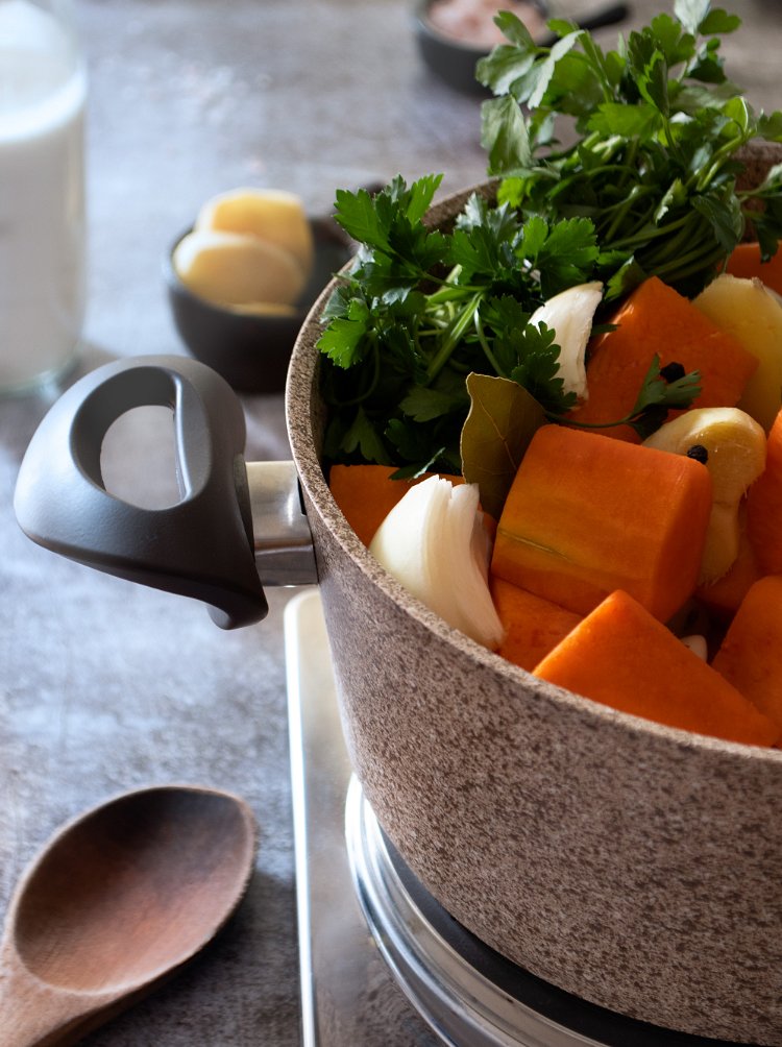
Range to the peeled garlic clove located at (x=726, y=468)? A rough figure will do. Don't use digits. Forty-four centimetres
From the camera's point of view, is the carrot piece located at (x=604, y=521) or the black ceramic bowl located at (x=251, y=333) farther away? The black ceramic bowl
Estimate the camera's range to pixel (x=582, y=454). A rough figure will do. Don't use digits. Forty-two centimetres
